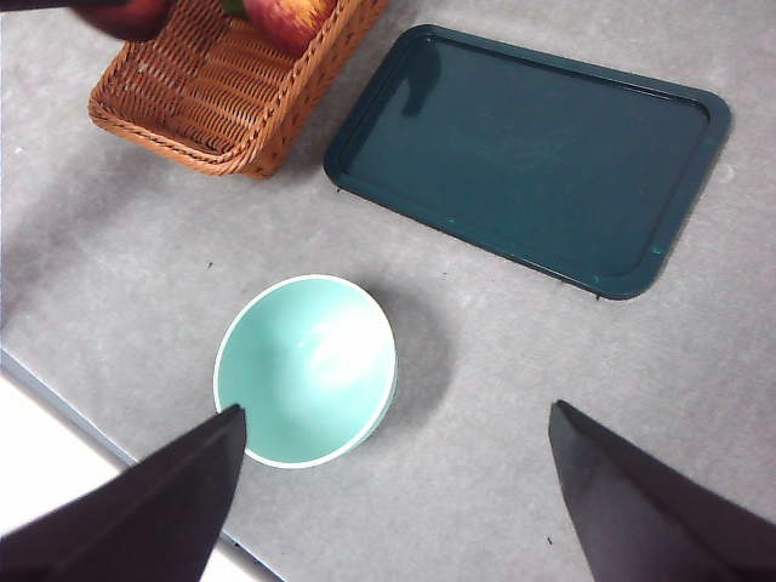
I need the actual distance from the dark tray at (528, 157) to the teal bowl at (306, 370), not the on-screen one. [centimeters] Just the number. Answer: 22.4
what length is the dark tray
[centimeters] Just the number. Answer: 27.1
